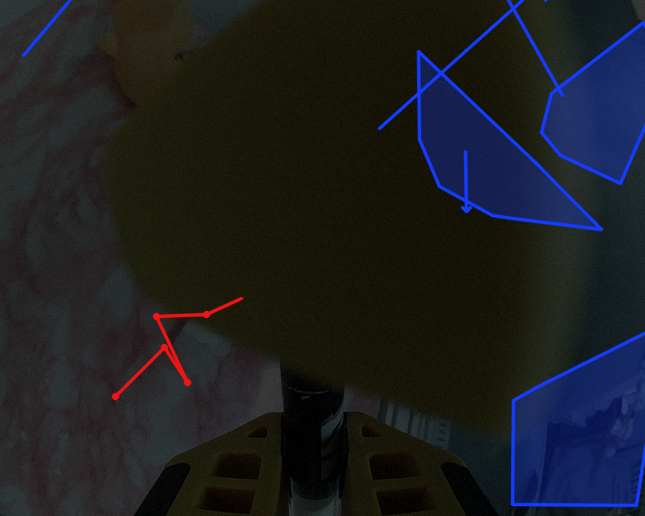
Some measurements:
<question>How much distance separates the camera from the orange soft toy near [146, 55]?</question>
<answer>27 centimeters</answer>
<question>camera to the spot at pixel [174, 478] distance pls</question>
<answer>5 centimeters</answer>
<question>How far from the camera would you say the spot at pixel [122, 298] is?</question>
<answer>24 centimeters</answer>
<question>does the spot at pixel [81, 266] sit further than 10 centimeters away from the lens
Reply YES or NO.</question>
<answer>YES</answer>
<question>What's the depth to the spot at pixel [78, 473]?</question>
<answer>16 centimeters</answer>
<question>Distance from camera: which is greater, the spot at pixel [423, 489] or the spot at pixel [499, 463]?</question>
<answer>The spot at pixel [499, 463]</answer>
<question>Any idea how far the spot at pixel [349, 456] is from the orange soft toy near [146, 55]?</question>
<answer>37 centimeters</answer>
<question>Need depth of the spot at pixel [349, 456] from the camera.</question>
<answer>7 centimeters</answer>
